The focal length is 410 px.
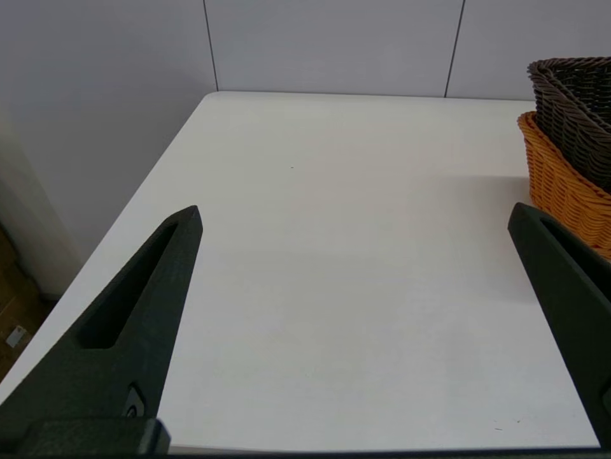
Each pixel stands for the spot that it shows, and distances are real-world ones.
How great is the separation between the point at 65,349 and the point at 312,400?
238 mm

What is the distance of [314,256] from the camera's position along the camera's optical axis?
0.402 meters

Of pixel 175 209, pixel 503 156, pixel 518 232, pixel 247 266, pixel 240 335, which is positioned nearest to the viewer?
pixel 518 232

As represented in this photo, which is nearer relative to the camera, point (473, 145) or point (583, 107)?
point (583, 107)

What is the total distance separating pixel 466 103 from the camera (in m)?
0.688

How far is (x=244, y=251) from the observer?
409 millimetres

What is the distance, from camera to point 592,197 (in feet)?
1.074

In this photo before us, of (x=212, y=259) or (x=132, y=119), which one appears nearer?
(x=212, y=259)

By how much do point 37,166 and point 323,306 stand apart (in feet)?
2.611

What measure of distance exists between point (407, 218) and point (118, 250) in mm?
298

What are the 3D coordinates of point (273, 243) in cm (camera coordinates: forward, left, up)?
(41.7, 3.2, -1.4)

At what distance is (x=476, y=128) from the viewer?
2.021 ft

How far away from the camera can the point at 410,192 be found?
48.6 cm

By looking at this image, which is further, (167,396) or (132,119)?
(132,119)

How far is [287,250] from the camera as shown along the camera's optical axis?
0.408 metres

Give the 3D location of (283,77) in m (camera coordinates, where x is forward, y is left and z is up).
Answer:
(0.703, 0.036, 0.258)

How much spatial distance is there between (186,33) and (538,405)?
2.248 ft

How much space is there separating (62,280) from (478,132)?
1.096m

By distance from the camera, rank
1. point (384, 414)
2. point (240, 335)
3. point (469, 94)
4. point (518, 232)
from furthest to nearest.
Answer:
point (469, 94)
point (240, 335)
point (384, 414)
point (518, 232)

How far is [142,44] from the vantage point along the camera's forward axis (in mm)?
688

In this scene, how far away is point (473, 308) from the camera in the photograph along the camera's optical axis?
1.143ft

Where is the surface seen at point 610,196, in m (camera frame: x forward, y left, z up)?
(0.328, -0.257, 0.028)

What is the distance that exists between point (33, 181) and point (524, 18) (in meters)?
0.989
